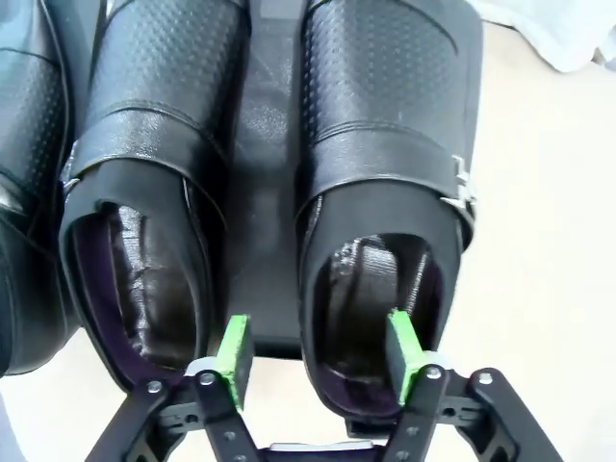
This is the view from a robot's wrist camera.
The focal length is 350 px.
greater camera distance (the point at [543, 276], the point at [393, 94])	point at [543, 276]
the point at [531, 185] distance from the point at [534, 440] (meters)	0.298
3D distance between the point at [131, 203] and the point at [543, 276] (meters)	0.362
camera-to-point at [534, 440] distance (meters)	0.066
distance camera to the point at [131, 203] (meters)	0.106
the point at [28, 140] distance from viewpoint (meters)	0.150
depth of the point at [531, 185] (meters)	0.293
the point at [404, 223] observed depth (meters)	0.117
